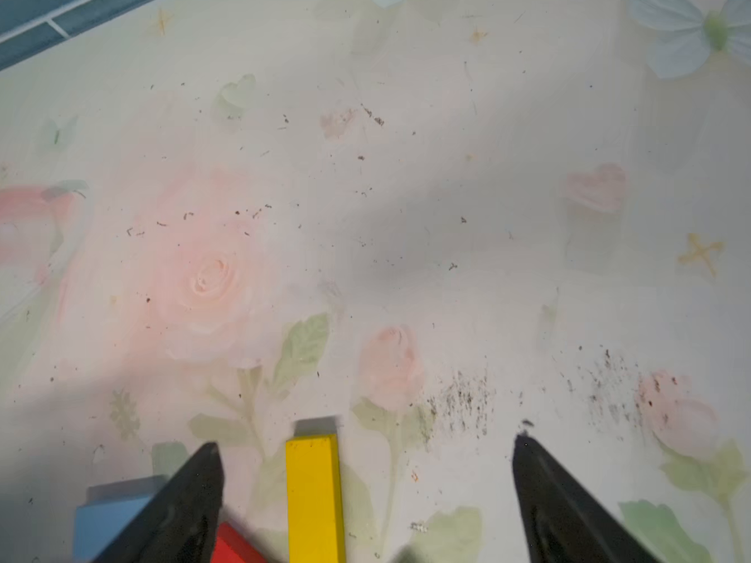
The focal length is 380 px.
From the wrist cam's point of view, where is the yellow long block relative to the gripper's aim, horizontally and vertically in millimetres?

25 millimeters to the left and 132 millimeters down

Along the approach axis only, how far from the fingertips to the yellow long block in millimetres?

around 76 millimeters

